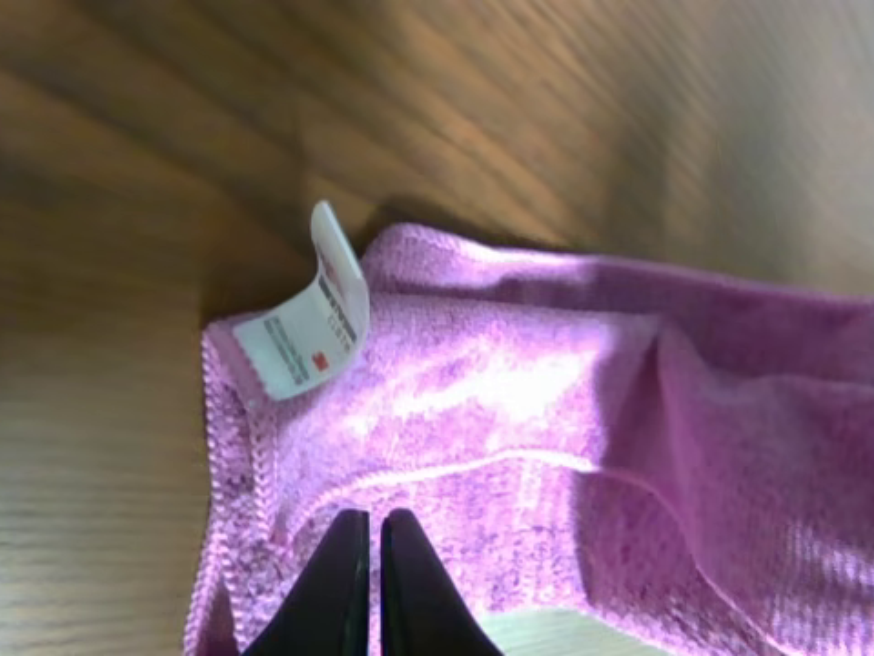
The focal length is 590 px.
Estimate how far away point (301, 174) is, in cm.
13.5
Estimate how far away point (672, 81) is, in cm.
21.5
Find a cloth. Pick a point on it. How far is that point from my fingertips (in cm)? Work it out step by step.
Where the fingertips would meet: pixel (365, 537), depth ≈ 9.5 cm
Cloth: pixel (650, 430), depth ≈ 18.0 cm
Ahead = object depth − fingertip depth = 18.0 − 9.5 = 8.5 cm
Right of the fingertips ≈ 8.6 cm
Down from the fingertips ≈ -0.2 cm
Straight-line distance = √(ahead² + right² + down²) = √(8.5² + 8.6² + (-0.2)²) = 12.1 cm
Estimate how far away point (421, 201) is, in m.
0.157
